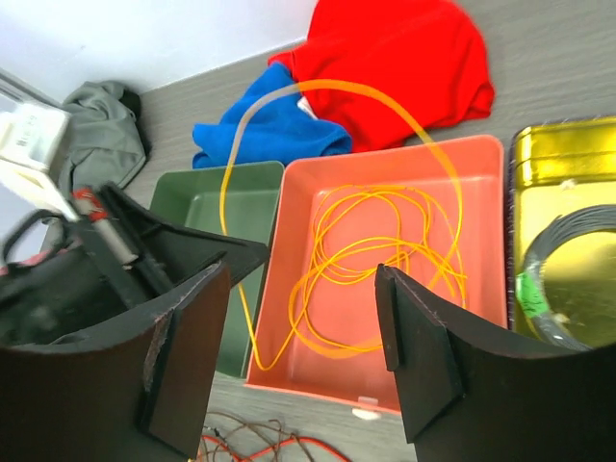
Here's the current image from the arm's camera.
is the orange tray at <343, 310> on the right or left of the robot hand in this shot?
Right.
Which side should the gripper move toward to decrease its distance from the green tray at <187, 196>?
Left.
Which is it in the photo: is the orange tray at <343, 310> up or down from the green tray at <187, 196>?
Down.
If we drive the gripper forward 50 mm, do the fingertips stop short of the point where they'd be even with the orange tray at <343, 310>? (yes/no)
Yes.
